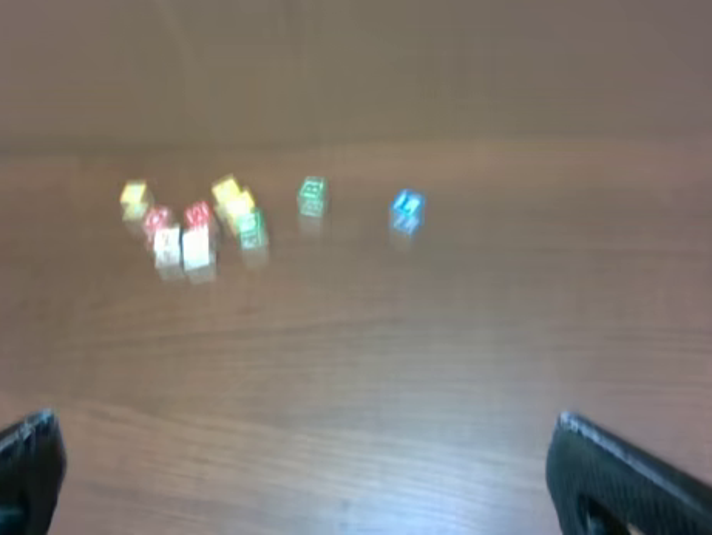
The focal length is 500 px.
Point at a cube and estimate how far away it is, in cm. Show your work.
Position in the image: (169, 234)
Edge pixels: (166, 228), (169, 279)
Size in pixels = sqrt((169 - 166)**2 + (279 - 228)**2) = 51 px
Physical size ~ 6.0 cm
Depth = focal length * physical size / size in pixels = 500 * 6.0 / 51 = 58.8 cm
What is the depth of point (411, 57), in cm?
54.7
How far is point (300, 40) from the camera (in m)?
0.555
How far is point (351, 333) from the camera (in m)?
0.503
